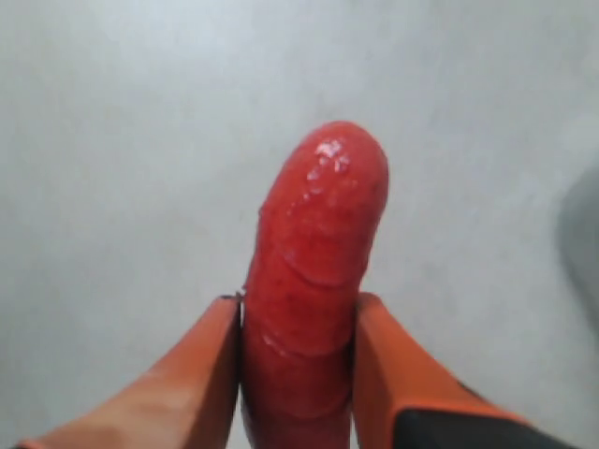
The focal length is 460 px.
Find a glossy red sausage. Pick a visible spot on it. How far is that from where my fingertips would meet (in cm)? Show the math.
Where the fingertips would meet: pixel (295, 328), depth ≈ 12.0 cm
Glossy red sausage: pixel (321, 210), depth ≈ 9.1 cm
Forward = object depth - fingertip depth = 9.1 - 12.0 = -2.9 cm
Right of the fingertips ≈ 0.5 cm
Down from the fingertips ≈ -3.1 cm
Distance = √(forward² + right² + down²) = √((-2.9)² + 0.5² + (-3.1)²) = 4.3 cm
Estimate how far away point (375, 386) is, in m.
0.076
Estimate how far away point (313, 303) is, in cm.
9.5
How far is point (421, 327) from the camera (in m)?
0.208
